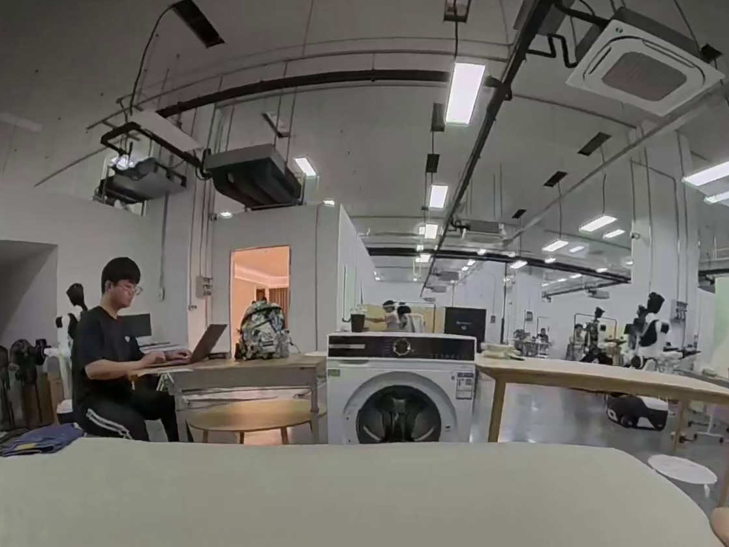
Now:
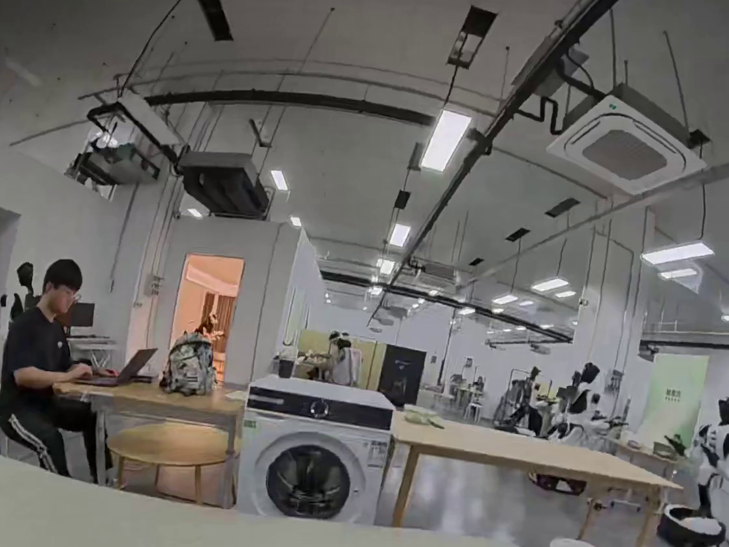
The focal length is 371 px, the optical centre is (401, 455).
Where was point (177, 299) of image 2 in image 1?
[230, 297]
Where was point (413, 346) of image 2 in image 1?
[471, 305]
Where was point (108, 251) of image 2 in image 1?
[152, 262]
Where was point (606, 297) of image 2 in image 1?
[657, 228]
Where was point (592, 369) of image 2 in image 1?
[656, 299]
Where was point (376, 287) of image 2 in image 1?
[424, 254]
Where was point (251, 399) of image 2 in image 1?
[332, 348]
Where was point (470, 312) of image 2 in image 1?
[523, 266]
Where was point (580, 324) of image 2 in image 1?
[635, 261]
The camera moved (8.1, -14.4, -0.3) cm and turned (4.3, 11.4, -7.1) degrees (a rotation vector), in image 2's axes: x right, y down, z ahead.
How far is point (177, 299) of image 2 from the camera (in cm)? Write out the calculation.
In image 1: (230, 297)
Lens distortion: too large to triangulate
Estimated depth ≈ 533.2 cm
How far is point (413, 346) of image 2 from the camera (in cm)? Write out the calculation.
In image 1: (471, 305)
Lens distortion: too large to triangulate
Estimated depth ≈ 812.2 cm
